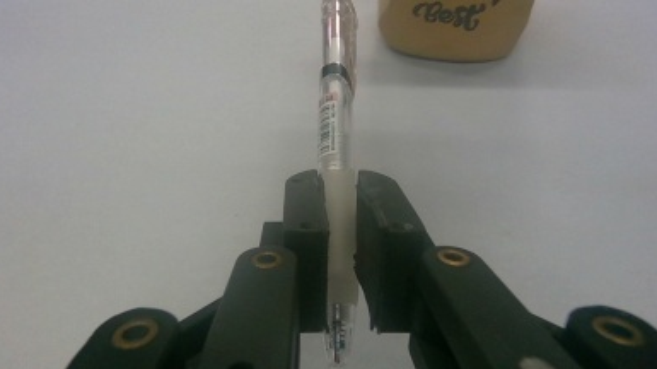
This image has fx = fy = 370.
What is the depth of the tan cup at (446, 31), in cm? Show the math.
Physical span ≈ 7.3 cm
Opposite edges: (381, 31), (523, 31)
Span in the image = 523 − 381 = 142 px
Depth = focal length × physical span ÷ span in the image = 370 × 7.3 ÷ 142 = 19.0 cm
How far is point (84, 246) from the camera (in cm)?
18.4
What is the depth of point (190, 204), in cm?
18.8
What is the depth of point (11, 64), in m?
0.281
